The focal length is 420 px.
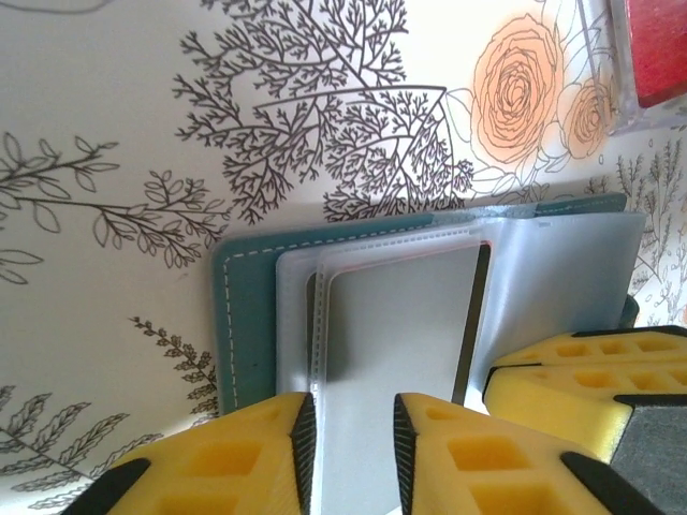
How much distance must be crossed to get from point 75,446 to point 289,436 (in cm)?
4.5

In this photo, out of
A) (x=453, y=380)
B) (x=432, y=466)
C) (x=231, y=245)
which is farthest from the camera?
(x=453, y=380)

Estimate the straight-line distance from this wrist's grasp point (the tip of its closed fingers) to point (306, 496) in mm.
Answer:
20

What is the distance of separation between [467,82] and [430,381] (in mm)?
85

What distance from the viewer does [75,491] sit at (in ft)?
0.275

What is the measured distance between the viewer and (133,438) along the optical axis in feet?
0.286

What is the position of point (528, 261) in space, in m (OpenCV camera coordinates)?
(0.059, 0.001, 0.136)

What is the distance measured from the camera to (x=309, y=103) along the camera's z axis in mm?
85

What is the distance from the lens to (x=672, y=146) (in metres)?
0.184

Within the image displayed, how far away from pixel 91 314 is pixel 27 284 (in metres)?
0.011

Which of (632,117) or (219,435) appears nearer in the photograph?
(219,435)

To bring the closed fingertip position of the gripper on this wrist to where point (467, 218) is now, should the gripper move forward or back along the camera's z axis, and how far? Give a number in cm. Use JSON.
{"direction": "forward", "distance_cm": 2.7}

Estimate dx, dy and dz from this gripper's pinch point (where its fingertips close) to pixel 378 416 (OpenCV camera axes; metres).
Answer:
(0.007, 0.010, 0.024)

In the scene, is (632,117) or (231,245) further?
(632,117)

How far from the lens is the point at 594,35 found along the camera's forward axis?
0.421 ft

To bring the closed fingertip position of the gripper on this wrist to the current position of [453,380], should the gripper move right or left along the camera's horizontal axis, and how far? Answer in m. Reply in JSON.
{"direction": "right", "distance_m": 0.032}

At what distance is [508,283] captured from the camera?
0.134m

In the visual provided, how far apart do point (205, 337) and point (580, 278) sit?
13.4 cm

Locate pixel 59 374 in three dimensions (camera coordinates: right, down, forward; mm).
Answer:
(-52, 21, 75)

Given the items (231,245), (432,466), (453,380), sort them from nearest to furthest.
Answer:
(432,466) → (231,245) → (453,380)

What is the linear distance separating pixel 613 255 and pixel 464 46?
4.26 inches

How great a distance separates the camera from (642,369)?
0.119 m

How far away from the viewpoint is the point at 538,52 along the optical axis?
4.62 inches

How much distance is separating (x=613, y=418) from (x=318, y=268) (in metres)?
0.084

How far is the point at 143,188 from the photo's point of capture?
73mm

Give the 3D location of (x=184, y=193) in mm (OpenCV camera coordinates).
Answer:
(-30, -12, 77)

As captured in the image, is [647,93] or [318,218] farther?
[647,93]
